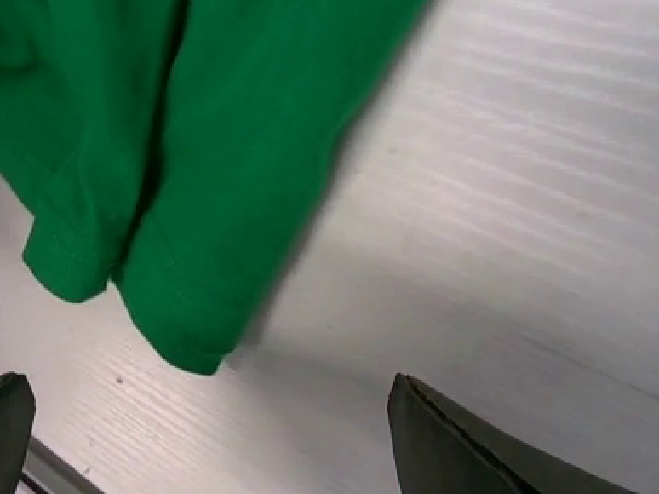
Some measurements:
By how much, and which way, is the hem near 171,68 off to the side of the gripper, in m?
0.011 m to the left.
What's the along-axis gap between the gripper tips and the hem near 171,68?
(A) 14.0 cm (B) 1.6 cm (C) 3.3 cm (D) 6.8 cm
(D)
